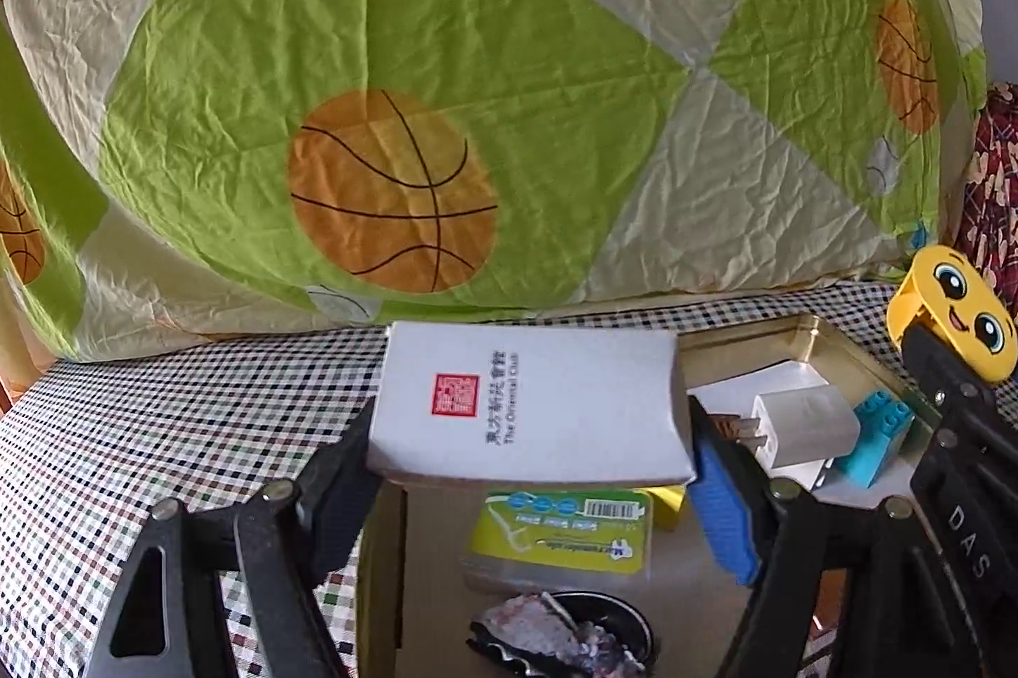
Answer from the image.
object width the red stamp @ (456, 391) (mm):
11
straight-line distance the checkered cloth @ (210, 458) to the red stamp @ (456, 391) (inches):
10.3
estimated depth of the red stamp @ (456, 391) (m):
0.099
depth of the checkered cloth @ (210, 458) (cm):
22.4
